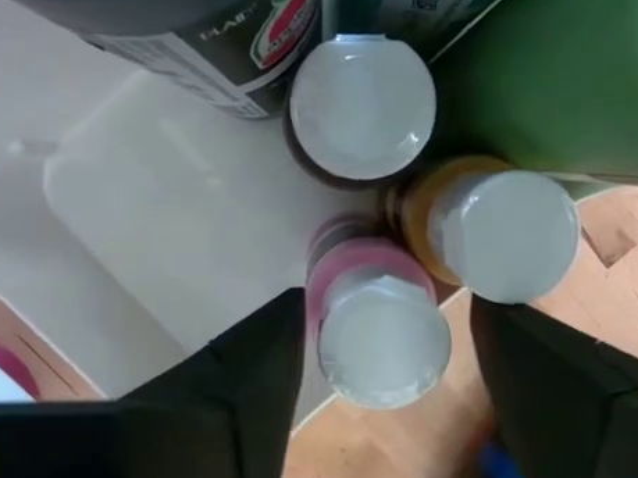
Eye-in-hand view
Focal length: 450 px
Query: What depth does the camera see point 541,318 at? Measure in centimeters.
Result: 8 cm.
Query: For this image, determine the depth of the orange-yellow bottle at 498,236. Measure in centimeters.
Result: 8 cm.
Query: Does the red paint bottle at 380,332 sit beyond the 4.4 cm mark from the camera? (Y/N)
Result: Y.
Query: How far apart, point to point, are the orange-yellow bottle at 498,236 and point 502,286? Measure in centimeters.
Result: 1 cm.
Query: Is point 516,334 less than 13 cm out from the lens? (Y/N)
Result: Y.
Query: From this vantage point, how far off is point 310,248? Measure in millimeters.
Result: 185 mm.
